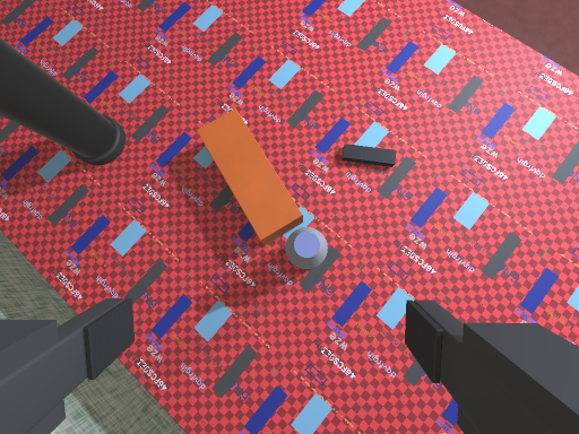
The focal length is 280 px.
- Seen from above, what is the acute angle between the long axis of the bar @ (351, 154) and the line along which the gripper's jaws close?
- 9°
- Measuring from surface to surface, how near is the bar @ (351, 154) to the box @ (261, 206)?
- 11.2 cm
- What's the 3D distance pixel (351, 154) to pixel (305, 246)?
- 21.4 cm
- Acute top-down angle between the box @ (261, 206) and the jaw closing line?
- 59°
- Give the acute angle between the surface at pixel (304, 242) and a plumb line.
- 90°
